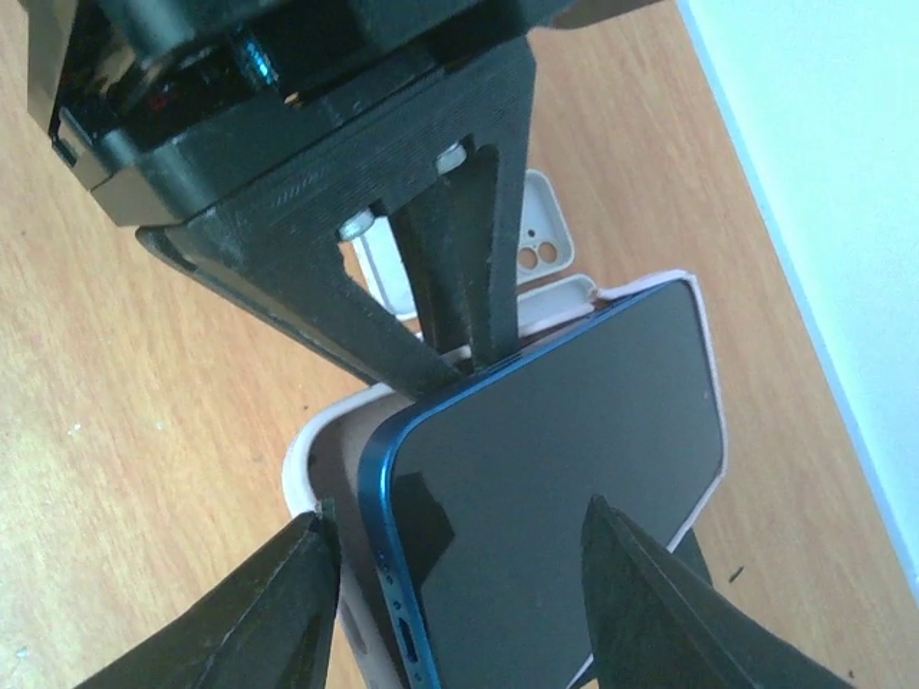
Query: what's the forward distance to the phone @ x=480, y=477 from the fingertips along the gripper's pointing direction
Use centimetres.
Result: 1.2 cm
